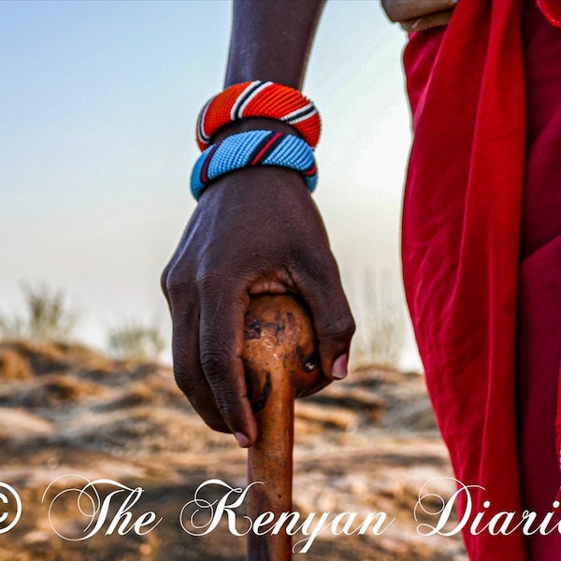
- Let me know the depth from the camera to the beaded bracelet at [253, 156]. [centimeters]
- 68.8 cm.
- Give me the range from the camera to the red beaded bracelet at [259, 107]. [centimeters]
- Maybe 71.0 cm.
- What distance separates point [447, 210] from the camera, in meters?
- It's roughly 0.665 m from the lens.
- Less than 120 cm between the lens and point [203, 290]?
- yes
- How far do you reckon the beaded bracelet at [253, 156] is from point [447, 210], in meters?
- Somewhere around 0.121 m.
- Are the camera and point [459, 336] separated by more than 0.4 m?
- yes
